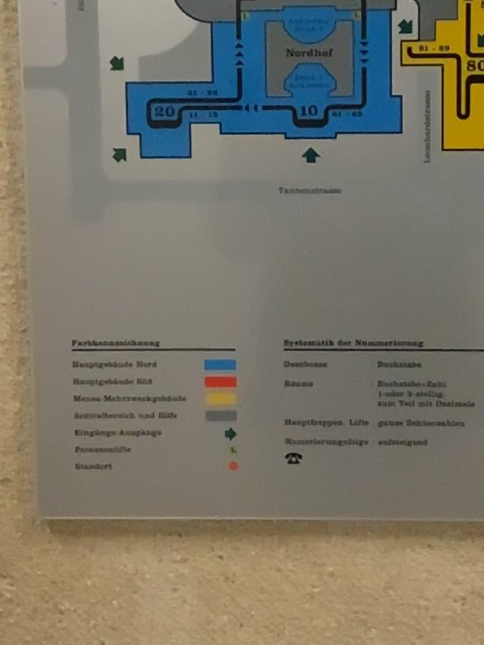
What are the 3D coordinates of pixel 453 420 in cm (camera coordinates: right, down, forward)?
(15, 7, 91)

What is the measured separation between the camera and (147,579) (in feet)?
3.22

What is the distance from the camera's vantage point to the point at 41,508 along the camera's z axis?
3.18ft

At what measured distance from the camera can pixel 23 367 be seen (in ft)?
3.10

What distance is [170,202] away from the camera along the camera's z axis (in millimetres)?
894

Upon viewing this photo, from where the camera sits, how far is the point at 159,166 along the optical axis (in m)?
0.89

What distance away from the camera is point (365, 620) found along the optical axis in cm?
97

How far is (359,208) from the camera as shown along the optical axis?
0.88 metres

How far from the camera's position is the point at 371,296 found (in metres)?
0.89

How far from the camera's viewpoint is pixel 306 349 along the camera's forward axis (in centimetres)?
91

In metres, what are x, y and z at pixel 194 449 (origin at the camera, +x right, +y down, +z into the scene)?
(-0.03, 0.09, 0.94)
